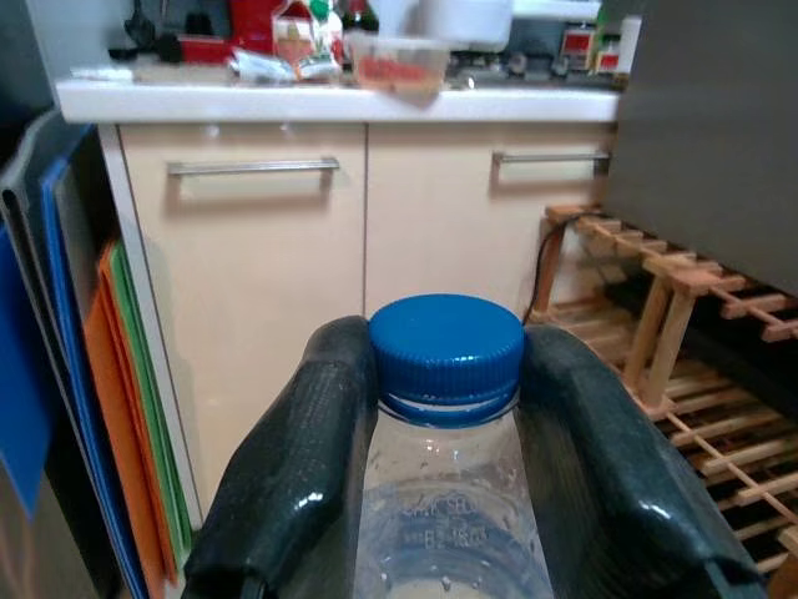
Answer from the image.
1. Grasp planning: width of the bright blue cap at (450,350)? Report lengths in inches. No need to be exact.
About 1 inch.
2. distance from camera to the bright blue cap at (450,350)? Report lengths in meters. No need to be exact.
About 0.08 meters.
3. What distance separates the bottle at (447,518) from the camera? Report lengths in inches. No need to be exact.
About 4 inches.
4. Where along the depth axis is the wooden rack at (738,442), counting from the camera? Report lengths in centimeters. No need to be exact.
About 62 centimeters.
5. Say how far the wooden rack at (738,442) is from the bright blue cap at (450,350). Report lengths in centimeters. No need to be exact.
About 69 centimeters.
